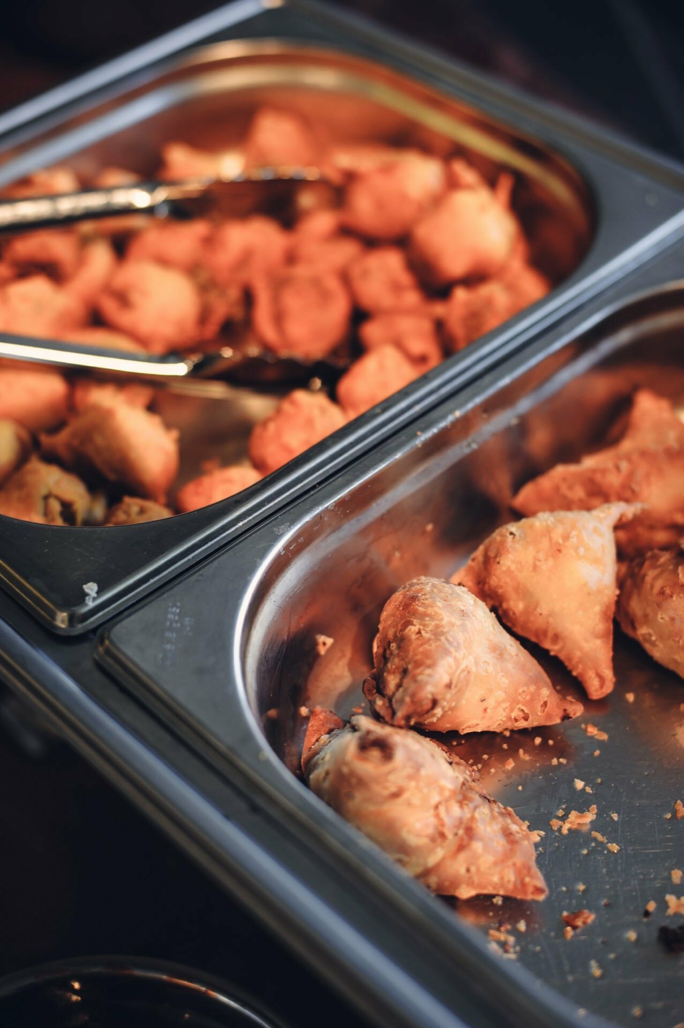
Q: What is the distance between the camera and the fried snack near (x=423, y=810)?
A: 38 cm
Q: From where this photo was taken, how far away is the surface at (x=577, y=614)?
A: 46 cm
Q: Work out how far the surface at (x=645, y=678) is from the camera's viewpoint.
A: 48 cm
Q: what depth is the surface at (x=267, y=545) at
A: 43 cm
Q: In this picture, how far from the camera is the surface at (x=243, y=758)?
A: 37 cm
Q: How far off is the fried snack near (x=423, y=810) from the surface at (x=577, y=614)?
A: 12 cm
